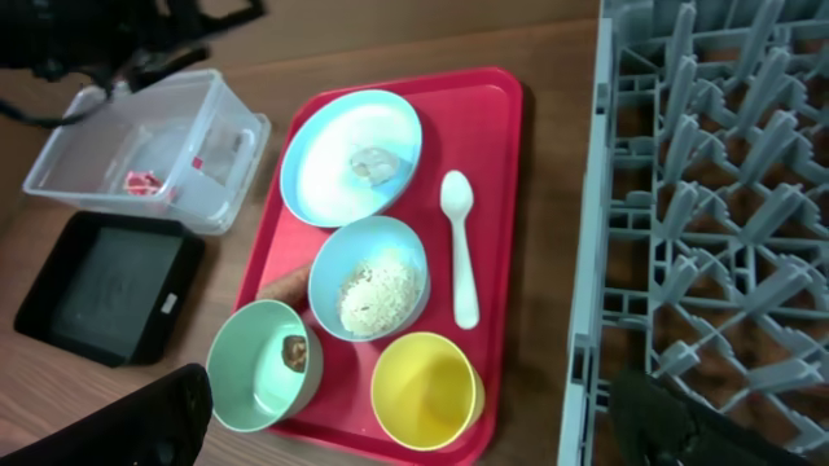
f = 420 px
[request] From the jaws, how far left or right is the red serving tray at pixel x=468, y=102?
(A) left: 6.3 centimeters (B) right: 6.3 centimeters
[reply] B
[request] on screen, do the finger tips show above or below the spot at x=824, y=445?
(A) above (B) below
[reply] A
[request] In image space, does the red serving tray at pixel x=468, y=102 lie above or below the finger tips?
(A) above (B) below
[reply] A
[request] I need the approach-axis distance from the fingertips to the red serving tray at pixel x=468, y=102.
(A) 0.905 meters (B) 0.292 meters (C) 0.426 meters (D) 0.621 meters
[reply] C
